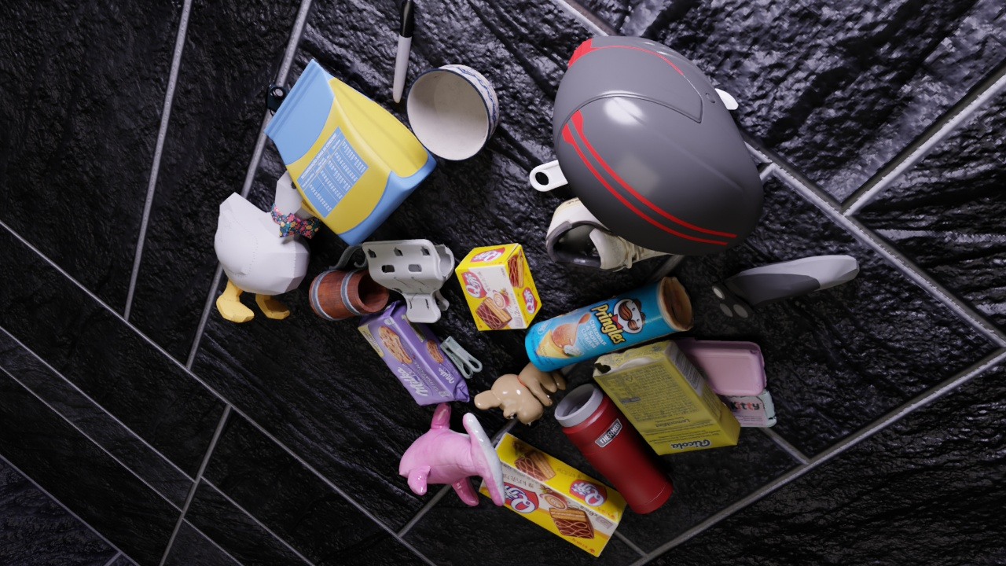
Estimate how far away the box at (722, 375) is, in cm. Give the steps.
Endpoints: (697, 339), (769, 427)
True span ≈ 15.4 cm
Span in the image = sqrt((769 - 697)^2 + (427 - 339)^2) = 114 px
Focal length ≈ 720 px
Depth = focal length * true span / span in the image = 720 * 15.4 / 114 = 97.3 cm
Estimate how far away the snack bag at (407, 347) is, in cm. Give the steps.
Endpoints: (388, 304), (466, 401)
True span ≈ 20.1 cm
Span in the image = sqrt((466 - 388)^2 + (401 - 304)^2) = 124 px
Depth = focal length * true span / span in the image = 720 * 20.1 / 124 = 116.7 cm
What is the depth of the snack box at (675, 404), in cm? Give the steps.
Endpoints: (597, 359), (736, 443)
True span ≈ 21.3 cm
Span in the image = sqrt((736 - 597)^2 + (443 - 359)^2) = 162 px
Depth = focal length * true span / span in the image = 720 * 21.3 / 162 = 94.7 cm
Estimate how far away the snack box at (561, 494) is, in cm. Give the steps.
Endpoints: (496, 448), (621, 517)
True span ≈ 23.9 cm
Span in the image = sqrt((621 - 496)^2 + (517 - 448)^2) = 143 px
Depth = focal length * true span / span in the image = 720 * 23.9 / 143 = 120.3 cm
